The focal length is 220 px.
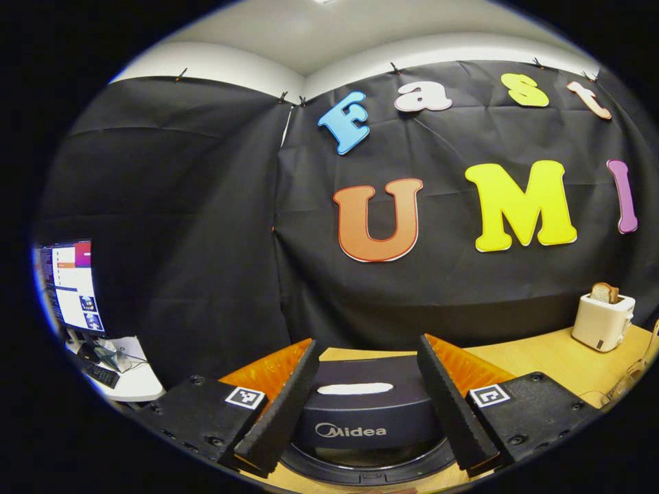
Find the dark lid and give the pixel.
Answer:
[366,405]

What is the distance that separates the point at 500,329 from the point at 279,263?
780 mm

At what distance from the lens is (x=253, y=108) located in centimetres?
79.5

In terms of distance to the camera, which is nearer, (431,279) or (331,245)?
(431,279)

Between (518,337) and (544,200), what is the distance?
462mm

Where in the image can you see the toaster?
(603, 320)

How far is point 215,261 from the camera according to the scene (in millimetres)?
680

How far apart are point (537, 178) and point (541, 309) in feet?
1.37

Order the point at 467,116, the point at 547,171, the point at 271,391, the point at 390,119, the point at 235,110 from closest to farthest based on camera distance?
the point at 271,391, the point at 547,171, the point at 467,116, the point at 390,119, the point at 235,110

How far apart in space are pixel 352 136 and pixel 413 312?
729mm

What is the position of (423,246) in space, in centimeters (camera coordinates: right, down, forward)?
(25.3, -0.1, 55.1)

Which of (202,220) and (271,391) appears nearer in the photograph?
(271,391)

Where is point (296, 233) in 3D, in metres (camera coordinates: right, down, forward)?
(-0.117, -0.053, 0.764)

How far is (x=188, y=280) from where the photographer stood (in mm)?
610

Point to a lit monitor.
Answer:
(68, 285)

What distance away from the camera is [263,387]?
8.0cm

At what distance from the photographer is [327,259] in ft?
2.28

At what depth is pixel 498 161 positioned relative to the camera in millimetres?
415

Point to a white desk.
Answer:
(133, 383)

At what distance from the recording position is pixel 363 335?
64.3 centimetres

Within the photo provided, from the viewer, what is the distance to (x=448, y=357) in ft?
0.32
